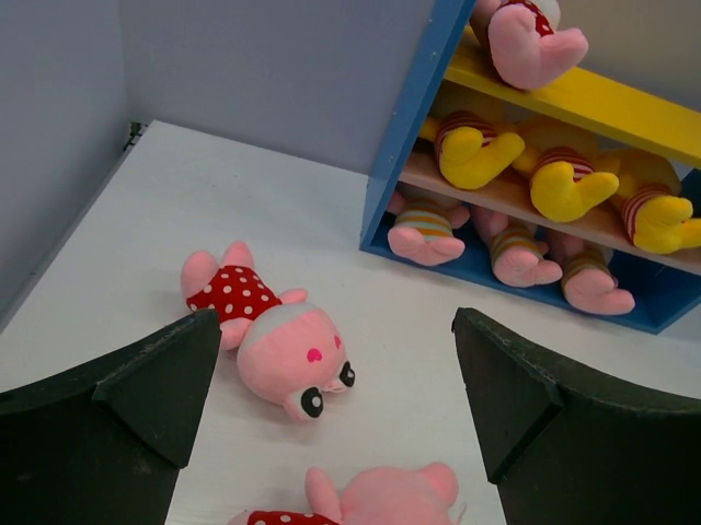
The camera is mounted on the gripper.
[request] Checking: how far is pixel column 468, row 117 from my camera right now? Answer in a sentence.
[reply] Along the camera's viewing axis, pixel column 468, row 117 is 20.8 inches out.
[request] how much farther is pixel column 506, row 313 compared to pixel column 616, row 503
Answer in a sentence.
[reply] Along the optical axis, pixel column 506, row 313 is offset behind pixel column 616, row 503 by 21.9 inches.
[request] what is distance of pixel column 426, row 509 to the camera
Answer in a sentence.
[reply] Judging by eye, pixel column 426, row 509 is 12.5 inches from the camera.
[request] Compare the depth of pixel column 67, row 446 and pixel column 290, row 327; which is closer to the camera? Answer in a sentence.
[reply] Between pixel column 67, row 446 and pixel column 290, row 327, the one closer to the camera is pixel column 67, row 446.
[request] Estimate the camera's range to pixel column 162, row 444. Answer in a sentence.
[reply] In camera coordinates, pixel column 162, row 444 has a depth of 4.1 inches.
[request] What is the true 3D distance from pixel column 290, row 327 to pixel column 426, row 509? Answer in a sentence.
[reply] Going straight from pixel column 290, row 327 to pixel column 426, row 509 covers 7.4 inches.
